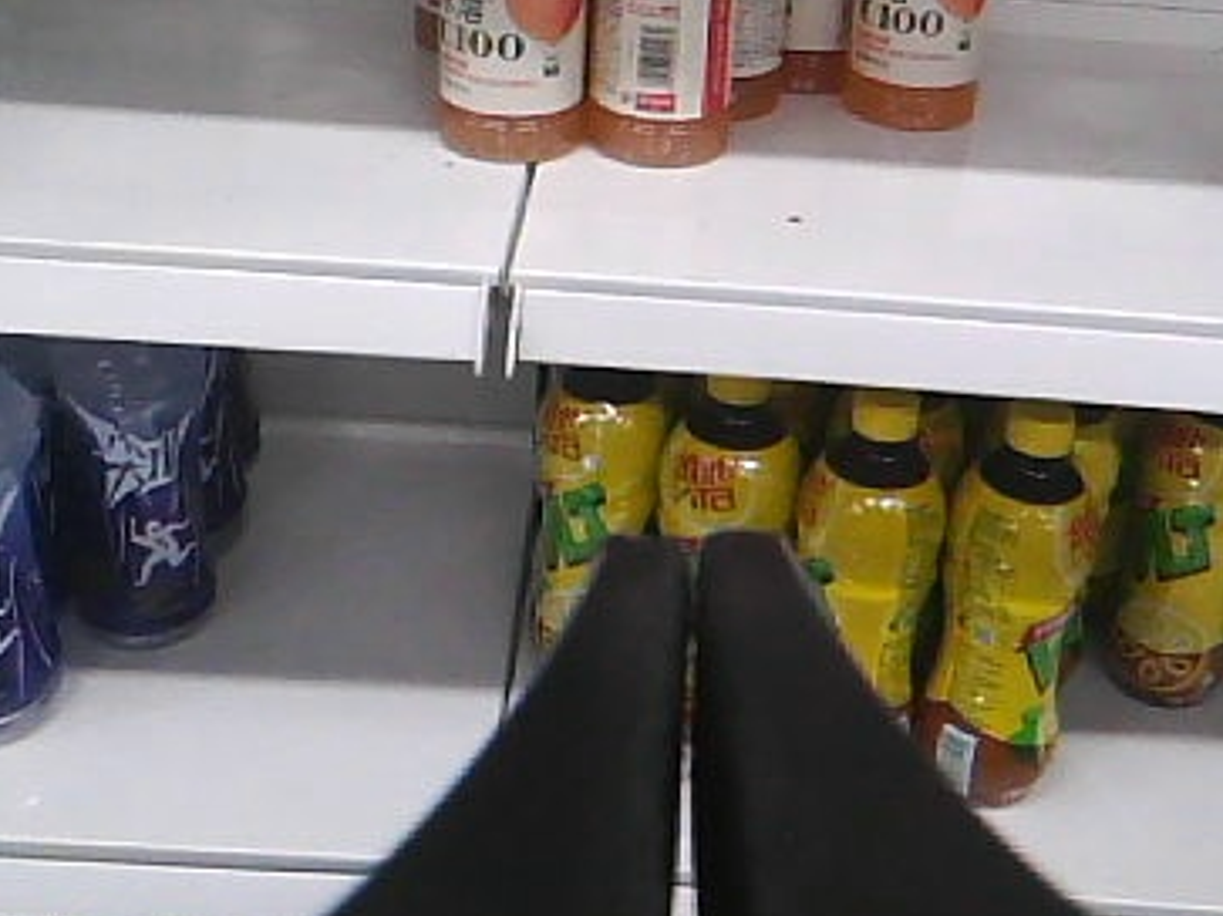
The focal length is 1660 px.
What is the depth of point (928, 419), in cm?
76.2
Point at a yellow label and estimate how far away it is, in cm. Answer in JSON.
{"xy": [1015, 560], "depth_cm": 74.7}
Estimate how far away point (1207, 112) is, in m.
0.835
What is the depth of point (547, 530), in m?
0.834
